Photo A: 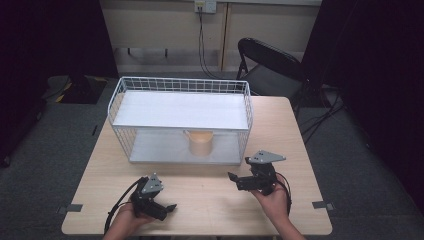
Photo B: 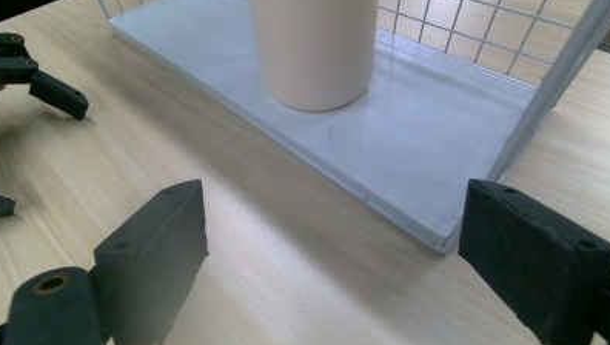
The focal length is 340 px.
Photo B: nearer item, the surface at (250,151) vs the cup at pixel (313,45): The cup at pixel (313,45).
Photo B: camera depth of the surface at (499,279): 0.085 metres.
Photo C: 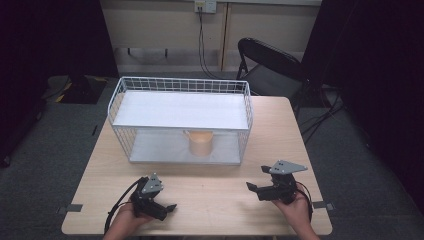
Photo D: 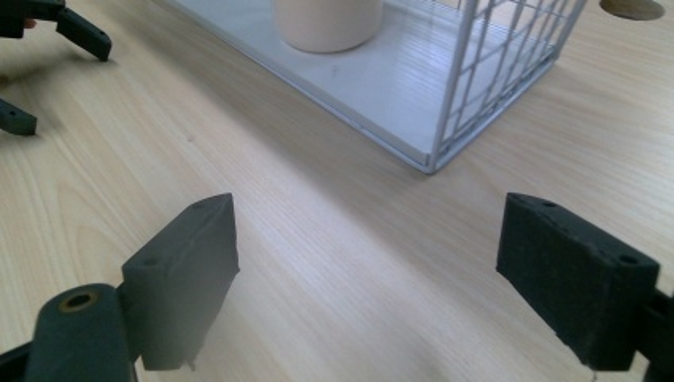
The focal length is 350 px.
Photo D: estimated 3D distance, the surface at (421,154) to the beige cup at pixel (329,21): 0.117 metres.
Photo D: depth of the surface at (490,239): 0.176 metres.
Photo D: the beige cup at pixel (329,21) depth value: 0.236 metres.
